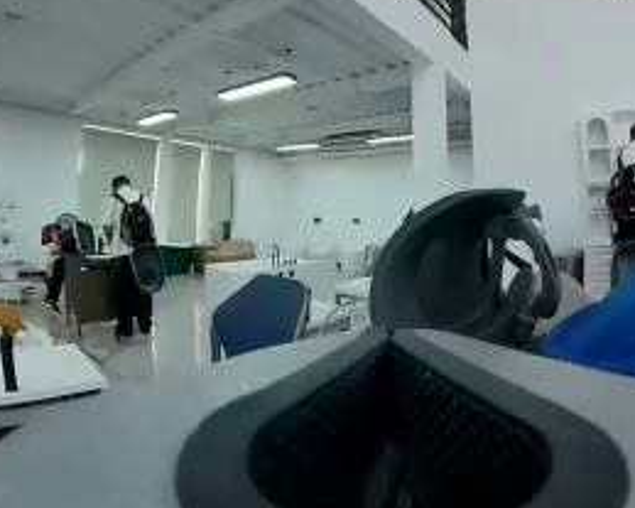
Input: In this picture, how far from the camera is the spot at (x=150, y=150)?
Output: About 583 cm
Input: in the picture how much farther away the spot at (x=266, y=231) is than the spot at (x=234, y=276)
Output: About 222 cm
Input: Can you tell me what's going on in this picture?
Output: A bright white room with desks, a blue chair and a few people wearing packs on their backs, seen past a dark gripper-like device and a dark curved object in the foreground.
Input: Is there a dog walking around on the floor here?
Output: No, no dog in view.
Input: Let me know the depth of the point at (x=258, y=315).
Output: About 134 cm
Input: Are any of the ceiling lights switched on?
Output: Yes, they're lit.
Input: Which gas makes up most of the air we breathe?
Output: Nitrogen
